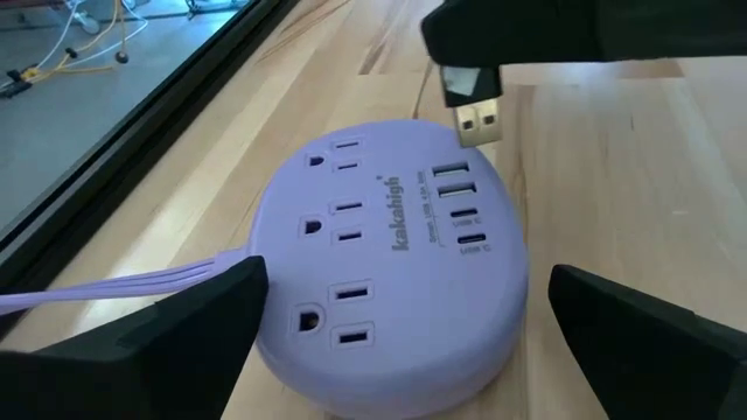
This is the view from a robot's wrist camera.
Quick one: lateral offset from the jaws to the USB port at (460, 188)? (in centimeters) 1.6 cm to the right
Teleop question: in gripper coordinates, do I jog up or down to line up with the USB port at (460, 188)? up
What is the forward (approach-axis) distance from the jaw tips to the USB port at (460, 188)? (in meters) ~0.017 m
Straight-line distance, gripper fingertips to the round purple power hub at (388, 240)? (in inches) ~0.5 in
